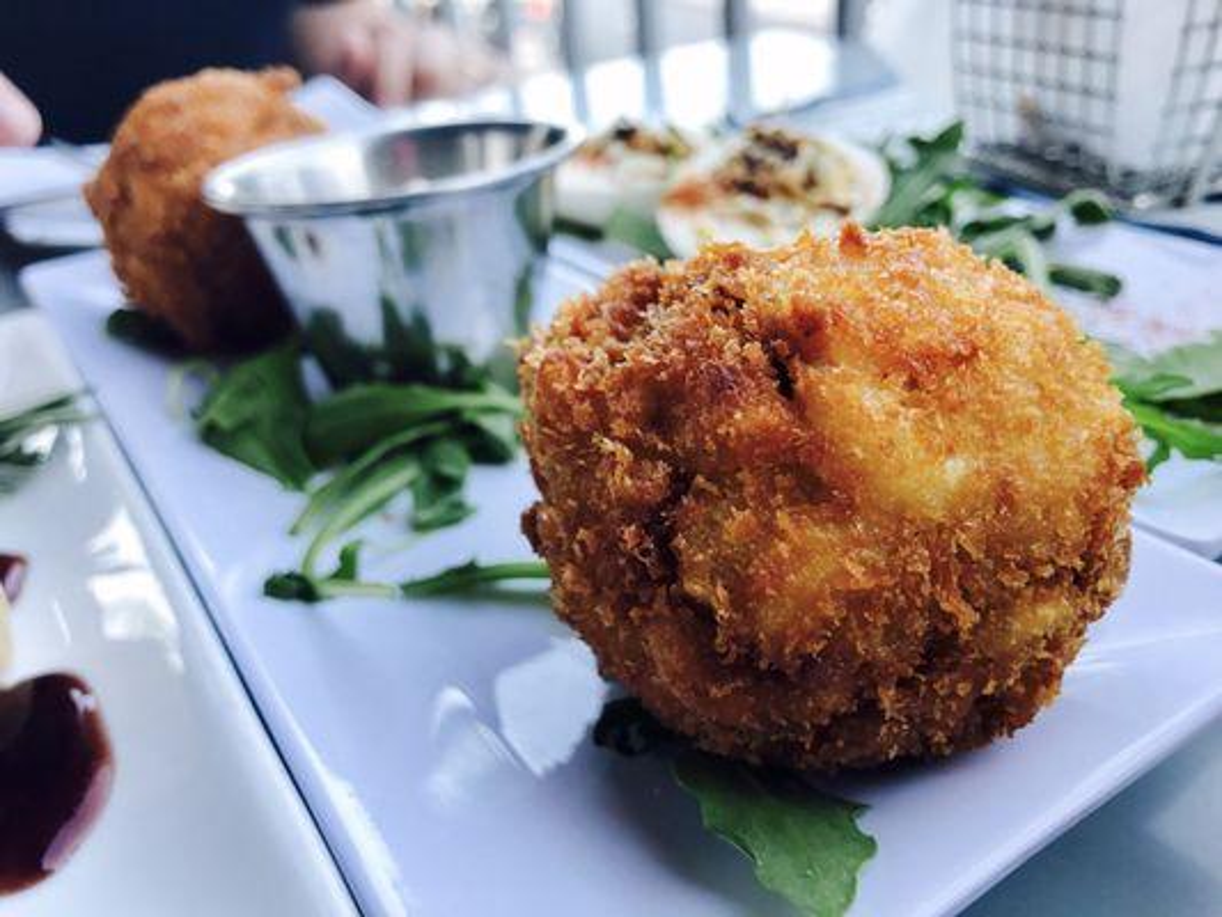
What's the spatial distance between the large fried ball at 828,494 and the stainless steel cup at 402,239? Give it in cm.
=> 11.2 cm
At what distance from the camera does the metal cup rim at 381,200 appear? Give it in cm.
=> 27.4 cm
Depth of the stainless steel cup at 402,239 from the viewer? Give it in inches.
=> 11.1 in
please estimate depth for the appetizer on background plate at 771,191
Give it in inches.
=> 13.2 in
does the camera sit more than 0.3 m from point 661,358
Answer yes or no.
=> no
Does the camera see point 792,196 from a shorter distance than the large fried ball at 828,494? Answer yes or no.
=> no
